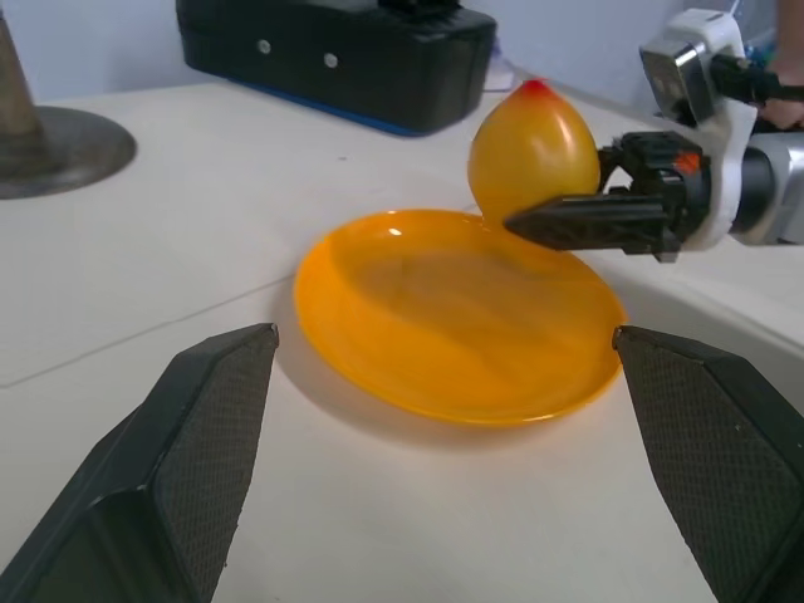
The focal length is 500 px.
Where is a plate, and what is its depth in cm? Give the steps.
Location: (459, 320)
Opposite edges: (306, 258), (610, 381)
Size in pixels = sqrt((610 - 306)^2 + (381 - 258)^2) = 328 px
Actual size ≈ 18.4 cm
Depth = focal length * actual size / size in pixels = 500 * 18.4 / 328 = 28.0 cm
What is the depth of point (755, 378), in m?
0.071
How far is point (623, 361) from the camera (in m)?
0.099
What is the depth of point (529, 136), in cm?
23.9
